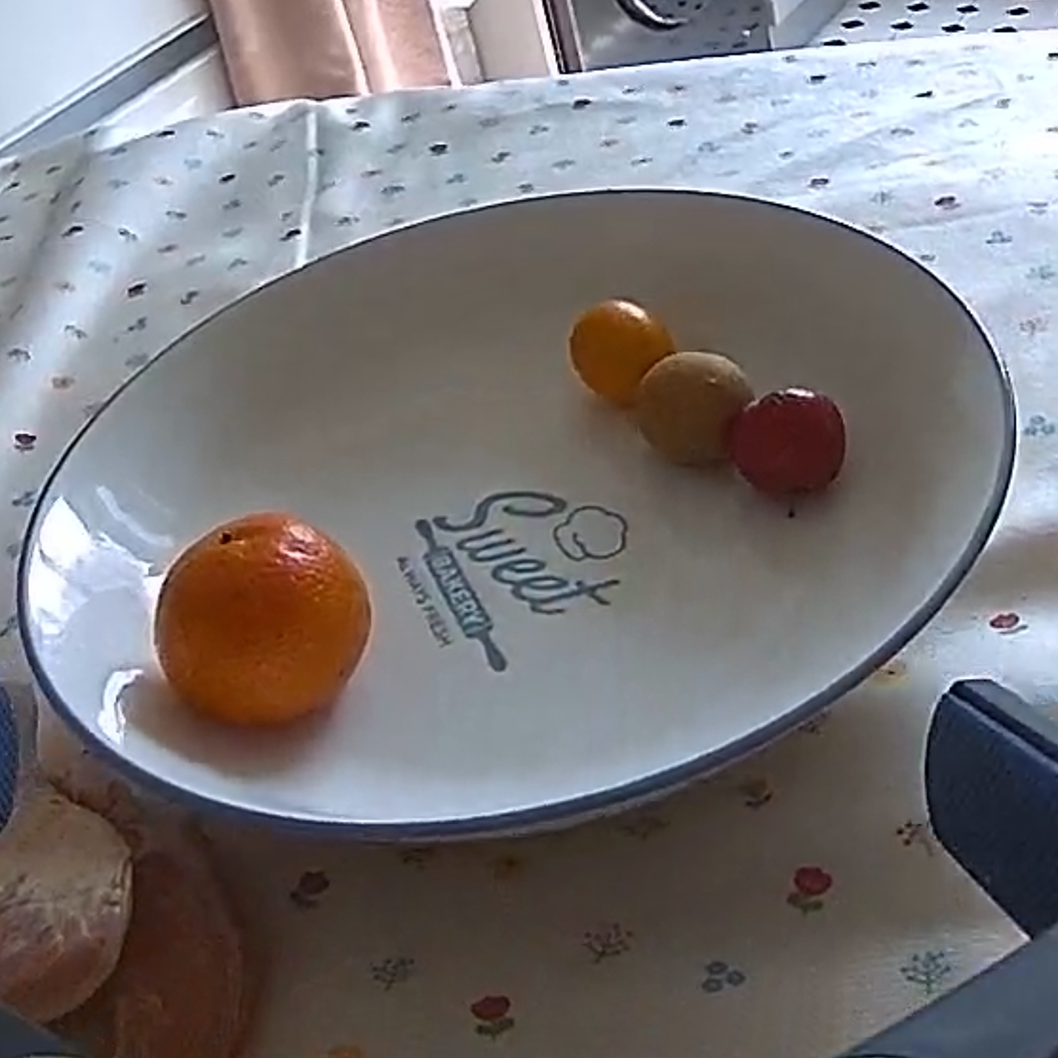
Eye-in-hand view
The true width of the white plate at <598, 621> is 0.20 m.
The true width of the orange at <259, 621> is 0.04 m.
Comparing the orange at <259, 621> with the rough tan round fruit at <693, 398>, the object at greater depth is the rough tan round fruit.
